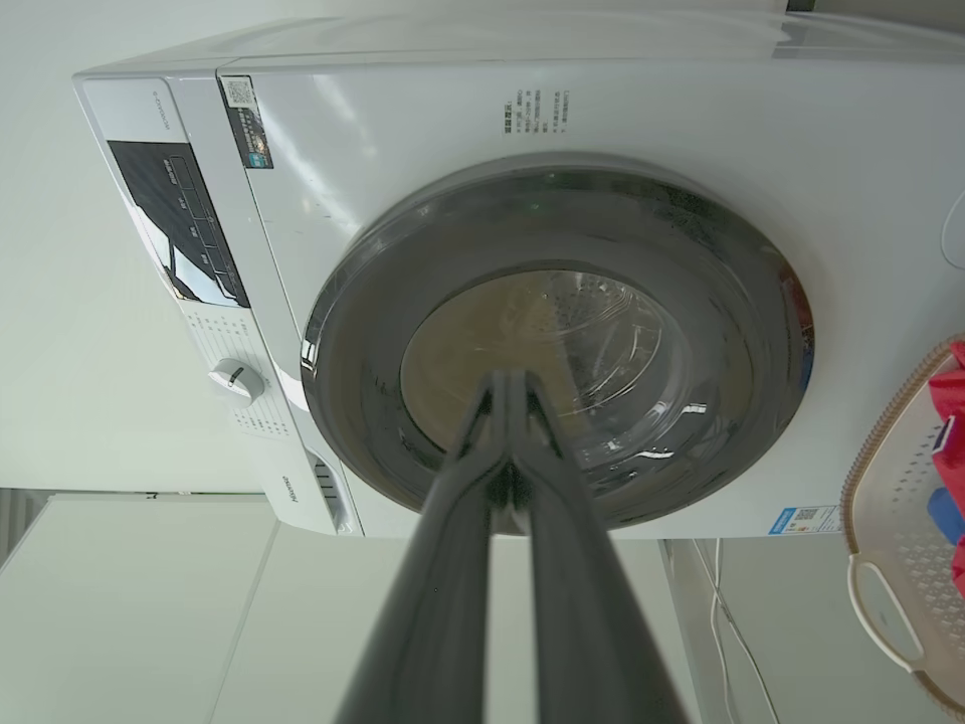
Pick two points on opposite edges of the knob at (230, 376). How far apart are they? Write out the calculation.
Real size ≈ 5.1 cm
Opposite edges: (218, 364), (253, 399)
Size in the image = √((253 - 218)² + (399 - 364)²) = 49 px
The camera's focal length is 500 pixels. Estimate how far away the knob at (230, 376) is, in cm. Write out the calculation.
Distance = focal length · real size / size in the image = 500 · 5.1 / 49 = 52.0 cm
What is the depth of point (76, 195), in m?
1.000
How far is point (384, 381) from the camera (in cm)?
49.2
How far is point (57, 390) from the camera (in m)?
1.330
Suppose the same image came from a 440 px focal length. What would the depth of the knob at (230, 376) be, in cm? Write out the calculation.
Distance = focal length · real size / size in the image = 440 · 5.1 / 49 = 45.8 cm
